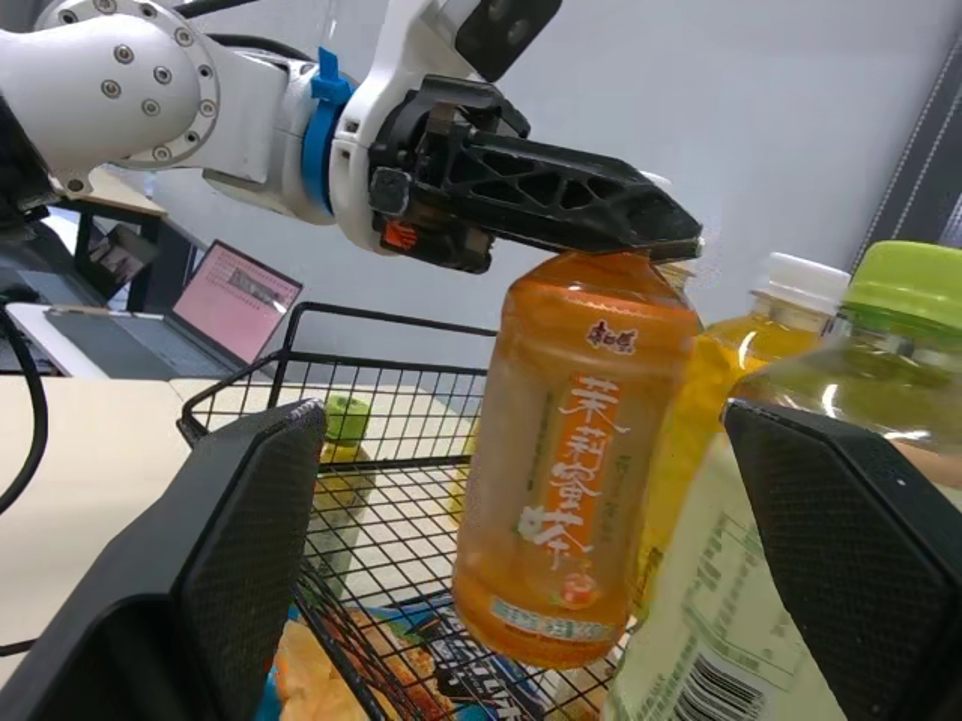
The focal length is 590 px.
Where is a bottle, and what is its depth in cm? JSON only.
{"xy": [592, 349], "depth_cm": 15.6}
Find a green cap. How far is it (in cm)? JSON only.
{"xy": [913, 278], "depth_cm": 13.6}
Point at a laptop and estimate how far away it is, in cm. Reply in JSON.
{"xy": [226, 281], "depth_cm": 107.2}
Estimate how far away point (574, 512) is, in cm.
16.8
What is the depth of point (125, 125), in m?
0.214
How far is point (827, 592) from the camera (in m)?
0.075
